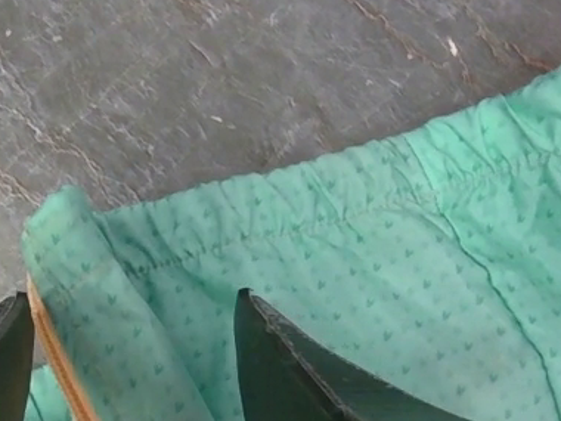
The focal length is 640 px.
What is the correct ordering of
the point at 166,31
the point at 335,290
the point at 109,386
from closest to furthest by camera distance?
the point at 109,386, the point at 335,290, the point at 166,31

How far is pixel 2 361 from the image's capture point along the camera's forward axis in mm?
104

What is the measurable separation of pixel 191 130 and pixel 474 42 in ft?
0.31

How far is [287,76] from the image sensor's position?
0.683 ft

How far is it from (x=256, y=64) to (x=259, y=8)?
1.9 cm

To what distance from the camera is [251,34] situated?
20.9 cm

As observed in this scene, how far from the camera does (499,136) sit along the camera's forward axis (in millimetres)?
198

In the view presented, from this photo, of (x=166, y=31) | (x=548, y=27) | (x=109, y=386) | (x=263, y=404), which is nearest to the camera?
(x=263, y=404)

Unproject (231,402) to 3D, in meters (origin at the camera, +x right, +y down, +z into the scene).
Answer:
(-0.013, 0.051, 0.169)

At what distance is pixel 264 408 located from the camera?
0.373 ft

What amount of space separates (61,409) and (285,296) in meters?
0.07

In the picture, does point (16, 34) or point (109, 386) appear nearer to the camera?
point (109, 386)

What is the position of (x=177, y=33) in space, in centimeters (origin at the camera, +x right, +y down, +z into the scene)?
(-3.3, -5.7, 20.4)

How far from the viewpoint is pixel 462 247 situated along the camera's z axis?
19.4 centimetres

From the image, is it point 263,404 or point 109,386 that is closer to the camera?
point 263,404

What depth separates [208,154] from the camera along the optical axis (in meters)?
0.20

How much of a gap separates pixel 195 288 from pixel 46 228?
0.151 ft

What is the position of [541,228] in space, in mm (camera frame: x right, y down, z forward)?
(70, 5, 196)

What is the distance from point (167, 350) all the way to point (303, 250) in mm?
51

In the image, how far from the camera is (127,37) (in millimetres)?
200

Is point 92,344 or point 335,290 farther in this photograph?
point 335,290

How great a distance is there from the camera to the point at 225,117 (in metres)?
0.20

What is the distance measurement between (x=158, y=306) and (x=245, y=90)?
0.07 meters
